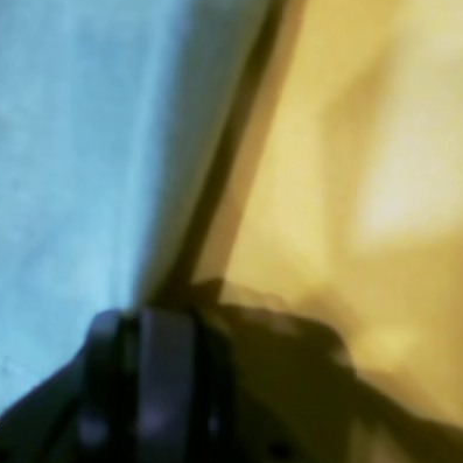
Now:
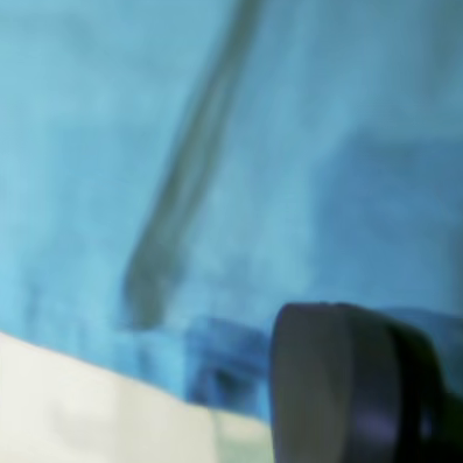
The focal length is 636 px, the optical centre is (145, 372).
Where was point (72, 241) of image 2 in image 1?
[93, 99]
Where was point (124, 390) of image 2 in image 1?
hidden
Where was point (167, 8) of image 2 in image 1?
out of view
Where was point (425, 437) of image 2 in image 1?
on the gripper
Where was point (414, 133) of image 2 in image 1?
out of view
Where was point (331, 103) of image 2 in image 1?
out of view
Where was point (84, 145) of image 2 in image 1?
out of view
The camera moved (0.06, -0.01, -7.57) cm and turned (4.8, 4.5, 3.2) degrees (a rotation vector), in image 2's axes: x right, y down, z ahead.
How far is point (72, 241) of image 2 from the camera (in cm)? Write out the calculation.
Match in image 1: (93, 99)
Lens distortion: small
Without the rotation = (93, 99) rotated by (-4.8, -4.5, -3.2) degrees = (31, 162)
Shift in y = 162 - 241 = -79 px
Pixels from centre = 162 - 372 = -210 px
Depth = (focal length * move down - pixels from centre * move ahead) / shift = (636 * (-0.01) - (-210) * (-7.57)) / (-79) = (-6.36 - 1589.7) / (-79) = -1596.06 / (-79) = 20.2 cm
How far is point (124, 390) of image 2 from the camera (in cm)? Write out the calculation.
Match in image 1: hidden, so can't triangulate
Depth ≈ 20.5 cm
